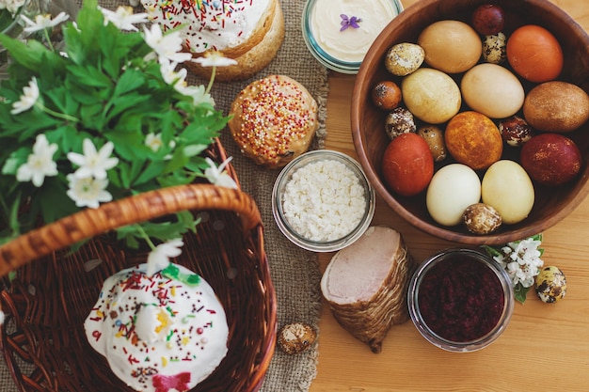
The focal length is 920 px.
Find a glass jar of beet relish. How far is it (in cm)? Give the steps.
Location: (460, 300)
Edge pixels: (408, 289), (513, 310)
Span in the image = sqrt((513 - 408)**2 + (310 - 289)**2) = 107 px
Physical span ~ 9.0 cm
Depth = focal length * physical span / span in the image = 920 * 9.0 / 107 = 77.4 cm
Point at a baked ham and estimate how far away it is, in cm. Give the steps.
Location: (370, 285)
Edge pixels: (359, 339), (381, 226)
Span in the image = sqrt((381 - 359)**2 + (339 - 226)**2) = 115 px
Physical span ~ 10.0 cm
Depth = focal length * physical span / span in the image = 920 * 10.0 / 115 = 80.0 cm
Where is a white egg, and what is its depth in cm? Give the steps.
Location: (508, 191)
Edge pixels: (496, 162), (520, 220)
Span in the image = sqrt((520 - 496)**2 + (220 - 162)**2) = 63 px
Physical span ~ 5.2 cm
Depth = focal length * physical span / span in the image = 920 * 5.2 / 63 = 75.9 cm
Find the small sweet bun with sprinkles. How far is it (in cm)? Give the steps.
Location: (274, 120)
Edge pixels: (255, 162), (292, 79)
Span in the image = sqrt((292 - 255)**2 + (162 - 79)**2) = 91 px
Physical span ~ 7.9 cm
Depth = focal length * physical span / span in the image = 920 * 7.9 / 91 = 79.9 cm
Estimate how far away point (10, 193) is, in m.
0.644
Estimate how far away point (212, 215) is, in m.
0.769
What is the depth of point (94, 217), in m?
0.580
